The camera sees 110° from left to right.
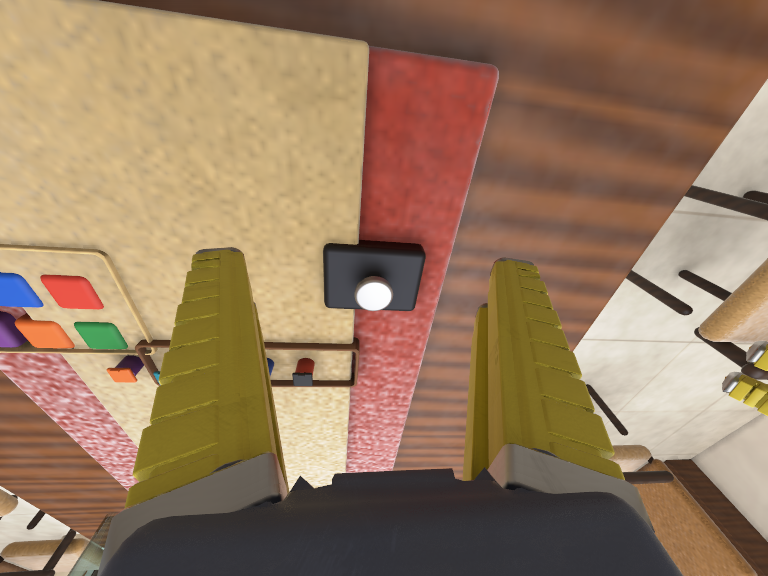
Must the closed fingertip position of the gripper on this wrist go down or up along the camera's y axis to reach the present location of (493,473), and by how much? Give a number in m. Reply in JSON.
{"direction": "down", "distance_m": 0.042}

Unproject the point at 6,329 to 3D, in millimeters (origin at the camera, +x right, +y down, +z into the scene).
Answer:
(-477, 52, 341)

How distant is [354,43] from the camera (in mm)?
212

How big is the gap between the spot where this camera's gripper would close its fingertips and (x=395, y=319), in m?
0.25

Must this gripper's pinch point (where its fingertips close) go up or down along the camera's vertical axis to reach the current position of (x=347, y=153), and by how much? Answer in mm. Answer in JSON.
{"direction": "up", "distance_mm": 127}

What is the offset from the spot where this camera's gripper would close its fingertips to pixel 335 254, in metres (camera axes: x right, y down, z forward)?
(-0.048, -0.037, 0.155)

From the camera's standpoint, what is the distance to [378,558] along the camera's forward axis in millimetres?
40

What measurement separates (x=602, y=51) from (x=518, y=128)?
9.0 centimetres

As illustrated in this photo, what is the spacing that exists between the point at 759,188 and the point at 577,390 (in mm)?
1996

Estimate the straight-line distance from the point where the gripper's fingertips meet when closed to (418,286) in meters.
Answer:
0.20

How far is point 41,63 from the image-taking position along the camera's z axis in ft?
0.67

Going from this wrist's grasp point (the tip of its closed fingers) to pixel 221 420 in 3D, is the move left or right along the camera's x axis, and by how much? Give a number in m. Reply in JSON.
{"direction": "left", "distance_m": 0.029}

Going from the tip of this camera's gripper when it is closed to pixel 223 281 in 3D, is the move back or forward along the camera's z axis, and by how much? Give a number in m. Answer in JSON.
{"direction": "back", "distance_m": 0.044}

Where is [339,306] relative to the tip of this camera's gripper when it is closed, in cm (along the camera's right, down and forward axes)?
(-5.0, 2.4, 19.6)

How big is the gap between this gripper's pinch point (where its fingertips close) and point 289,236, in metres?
0.19

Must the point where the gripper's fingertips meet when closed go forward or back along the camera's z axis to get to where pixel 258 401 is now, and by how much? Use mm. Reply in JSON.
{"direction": "back", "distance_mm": 82}

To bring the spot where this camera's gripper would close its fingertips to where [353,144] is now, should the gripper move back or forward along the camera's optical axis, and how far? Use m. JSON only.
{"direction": "forward", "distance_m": 0.104}

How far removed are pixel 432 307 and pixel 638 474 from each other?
6.061 ft

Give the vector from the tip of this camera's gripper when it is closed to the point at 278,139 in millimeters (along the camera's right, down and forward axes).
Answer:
(-89, -134, 98)

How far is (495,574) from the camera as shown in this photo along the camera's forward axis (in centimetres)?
3.9
